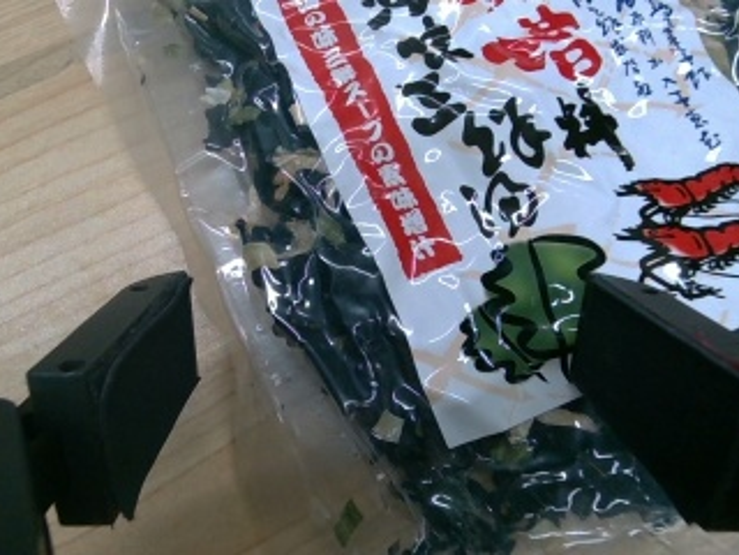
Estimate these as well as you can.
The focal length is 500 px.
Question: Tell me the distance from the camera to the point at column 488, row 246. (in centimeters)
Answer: Maybe 10.7 centimeters.

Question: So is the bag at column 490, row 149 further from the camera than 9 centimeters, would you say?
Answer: Yes.

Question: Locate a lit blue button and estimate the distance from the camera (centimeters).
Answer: I can't tell, because I don't see any lit blue button.

